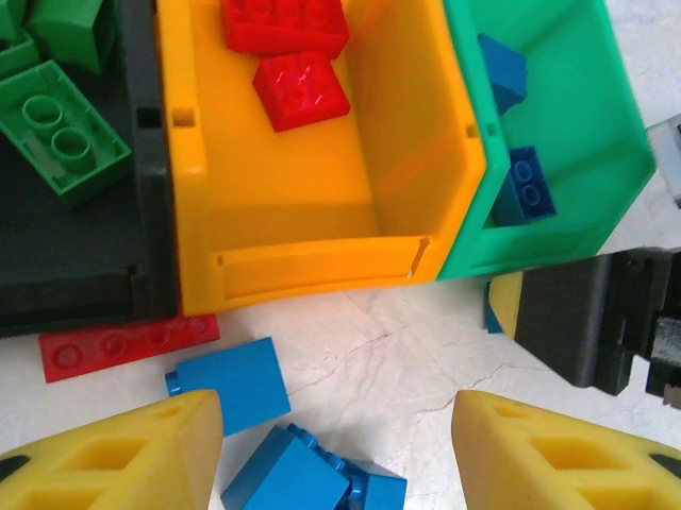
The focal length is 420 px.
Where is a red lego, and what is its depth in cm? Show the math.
Location: (299, 89)
Edge pixels: (260, 98), (336, 79)
Size in the image = √((336 − 260)² + (98 − 79)²) = 78 px
Physical size ≈ 4.3 cm
Depth = focal length × physical size ÷ size in the image = 420 × 4.3 ÷ 78 = 23.2 cm
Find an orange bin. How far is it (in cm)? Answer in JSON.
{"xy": [355, 201], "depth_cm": 23.5}
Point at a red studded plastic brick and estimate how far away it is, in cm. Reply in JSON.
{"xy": [83, 351], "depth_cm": 15.7}
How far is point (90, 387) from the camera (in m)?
0.172
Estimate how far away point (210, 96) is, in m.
0.214
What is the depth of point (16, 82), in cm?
16.1
